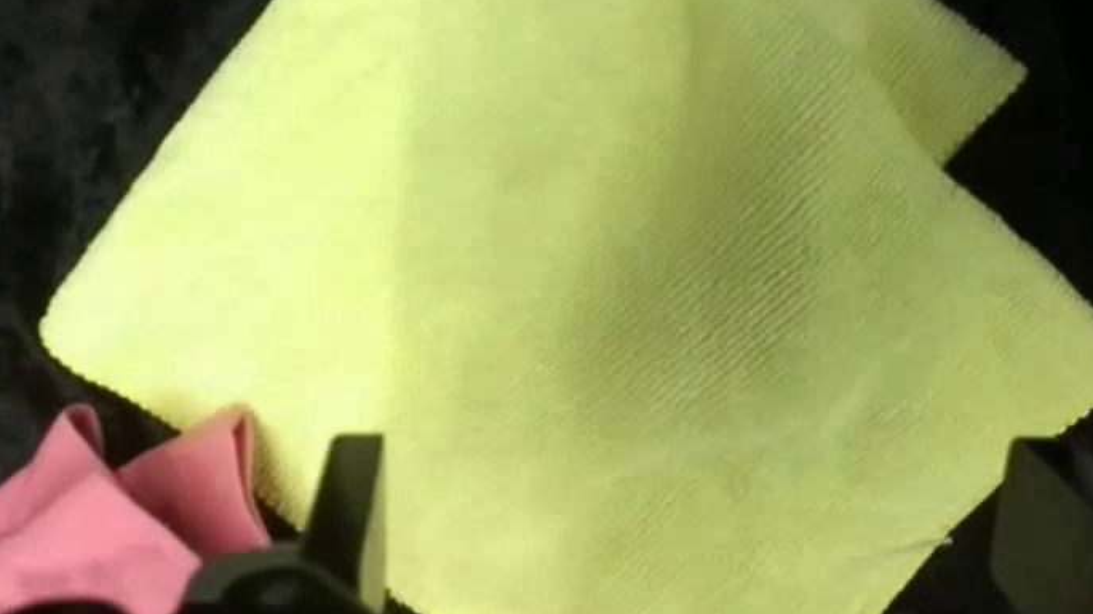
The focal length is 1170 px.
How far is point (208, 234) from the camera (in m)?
0.26
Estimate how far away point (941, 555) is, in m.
0.28
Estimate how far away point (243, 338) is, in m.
0.27
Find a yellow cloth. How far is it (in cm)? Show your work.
Location: (601, 213)
Edge pixels: (262, 14), (975, 506)
Apparent size = √((975 - 262)² + (506 - 14)²) = 866 px
Real size ≈ 18.4 cm
Depth = focal length × real size / apparent size = 1170 × 18.4 / 866 = 24.9 cm
